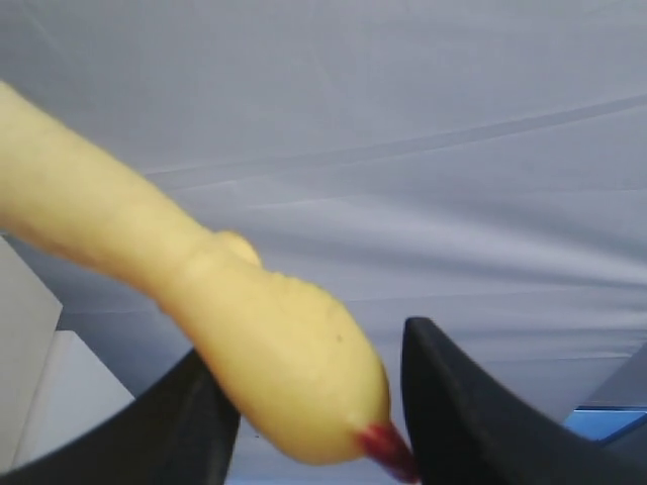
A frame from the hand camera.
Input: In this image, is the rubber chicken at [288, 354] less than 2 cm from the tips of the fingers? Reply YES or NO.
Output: NO
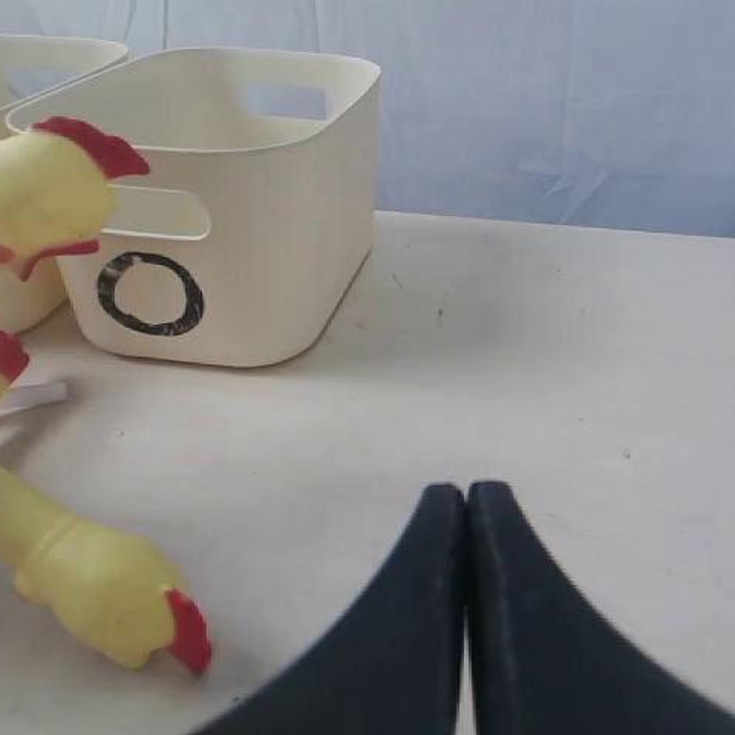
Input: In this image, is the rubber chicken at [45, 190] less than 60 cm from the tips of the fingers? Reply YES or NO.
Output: YES
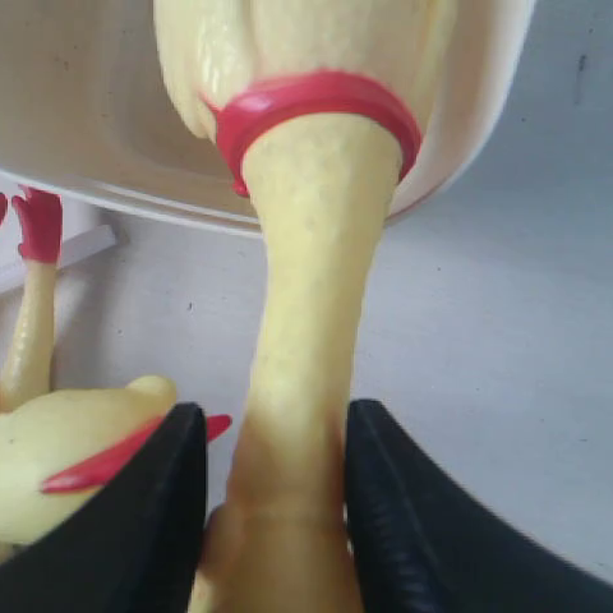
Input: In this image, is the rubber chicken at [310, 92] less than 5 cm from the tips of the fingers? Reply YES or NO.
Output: NO
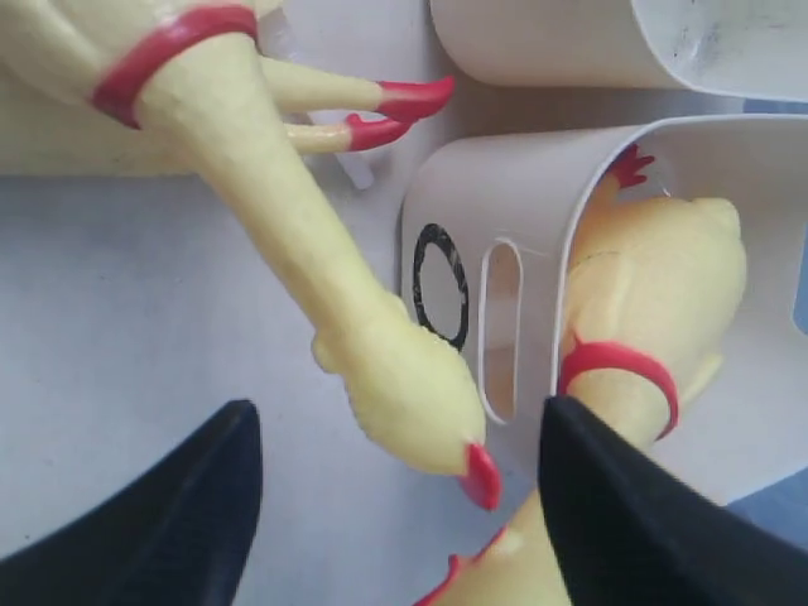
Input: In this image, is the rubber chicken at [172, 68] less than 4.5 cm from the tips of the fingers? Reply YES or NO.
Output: NO
